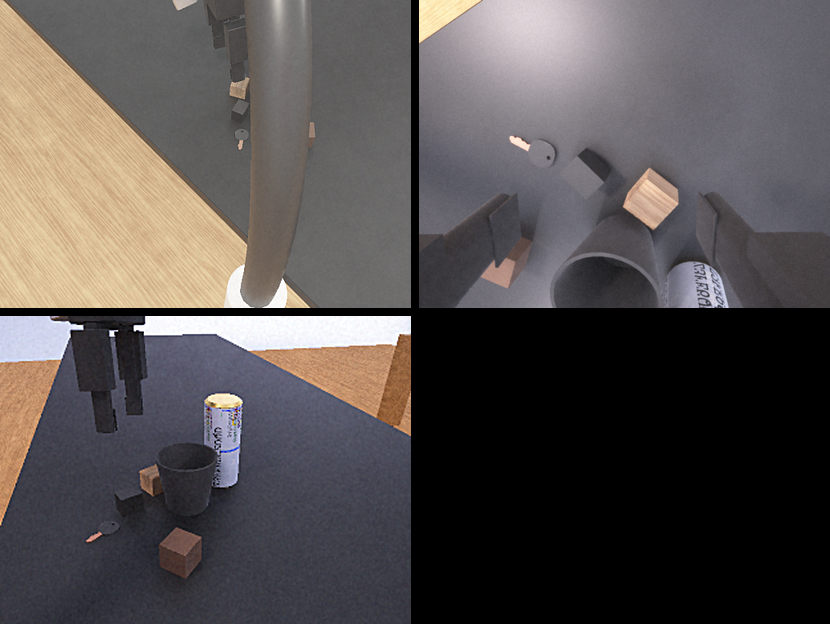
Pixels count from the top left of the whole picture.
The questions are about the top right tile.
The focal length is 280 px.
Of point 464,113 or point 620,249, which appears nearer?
point 620,249

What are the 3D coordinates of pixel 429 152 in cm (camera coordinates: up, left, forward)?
(0.1, 19.5, 27.6)

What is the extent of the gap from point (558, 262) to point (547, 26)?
22.7cm

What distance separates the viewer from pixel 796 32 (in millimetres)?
199

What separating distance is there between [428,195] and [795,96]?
0.36m

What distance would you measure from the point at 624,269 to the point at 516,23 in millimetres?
242

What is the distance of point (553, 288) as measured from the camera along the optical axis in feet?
0.66

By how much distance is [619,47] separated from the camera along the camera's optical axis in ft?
0.72

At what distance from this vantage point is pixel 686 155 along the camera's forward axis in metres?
0.24

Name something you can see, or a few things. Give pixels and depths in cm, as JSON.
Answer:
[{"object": "block", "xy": [510, 265], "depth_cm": 25.6}, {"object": "key", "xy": [537, 151], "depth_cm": 25.3}, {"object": "cup", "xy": [610, 273], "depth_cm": 26.3}, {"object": "cube", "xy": [652, 199], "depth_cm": 21.8}]

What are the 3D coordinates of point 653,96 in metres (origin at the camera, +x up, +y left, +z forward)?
(0.047, -0.024, 0.227)

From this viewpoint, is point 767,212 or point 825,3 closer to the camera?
point 825,3

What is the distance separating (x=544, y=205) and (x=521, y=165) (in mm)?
45

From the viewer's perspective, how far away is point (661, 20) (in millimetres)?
211

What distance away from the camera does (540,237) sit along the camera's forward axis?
28.3 centimetres

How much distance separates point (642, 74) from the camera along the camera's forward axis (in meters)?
0.22

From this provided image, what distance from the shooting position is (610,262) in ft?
0.90

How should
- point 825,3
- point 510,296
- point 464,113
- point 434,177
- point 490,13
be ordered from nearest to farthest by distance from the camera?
point 825,3, point 490,13, point 464,113, point 434,177, point 510,296
